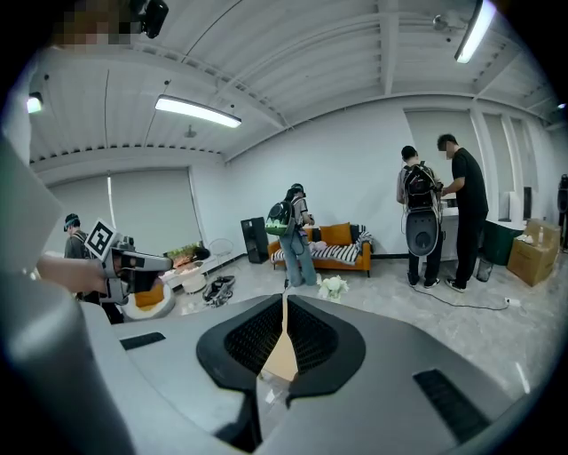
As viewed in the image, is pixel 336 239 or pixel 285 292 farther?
pixel 336 239

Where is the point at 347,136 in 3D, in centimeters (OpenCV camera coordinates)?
(102.0, -157.0, 183.5)

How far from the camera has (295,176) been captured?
8.033 feet

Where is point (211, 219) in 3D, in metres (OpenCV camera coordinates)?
(-1.735, -0.266, 2.904)

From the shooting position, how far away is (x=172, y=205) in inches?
91.17

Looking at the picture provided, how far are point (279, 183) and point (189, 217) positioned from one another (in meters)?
2.131

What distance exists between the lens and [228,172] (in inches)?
127.97

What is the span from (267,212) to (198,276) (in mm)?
1910

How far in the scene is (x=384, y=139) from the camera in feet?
5.161

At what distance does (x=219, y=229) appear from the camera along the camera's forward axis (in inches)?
120.61

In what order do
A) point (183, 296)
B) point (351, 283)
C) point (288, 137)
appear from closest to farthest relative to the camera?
point (351, 283), point (183, 296), point (288, 137)

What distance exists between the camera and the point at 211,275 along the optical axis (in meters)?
2.664

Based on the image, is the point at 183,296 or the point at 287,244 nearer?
the point at 287,244

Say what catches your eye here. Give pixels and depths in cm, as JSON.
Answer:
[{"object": "flowers", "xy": [333, 287], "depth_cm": 62.4}]

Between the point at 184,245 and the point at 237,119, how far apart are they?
2.641 meters

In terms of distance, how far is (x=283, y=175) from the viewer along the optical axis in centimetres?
256.0

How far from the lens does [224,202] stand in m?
3.166

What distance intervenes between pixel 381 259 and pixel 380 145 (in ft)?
6.196
